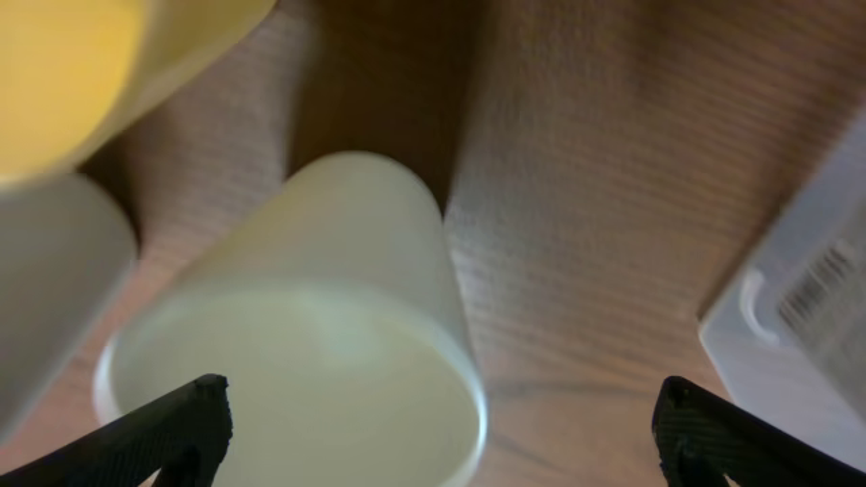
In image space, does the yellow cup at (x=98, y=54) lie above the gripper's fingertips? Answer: Yes.
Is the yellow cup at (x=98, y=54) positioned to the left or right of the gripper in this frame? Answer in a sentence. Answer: It's left for the yellow cup at (x=98, y=54).
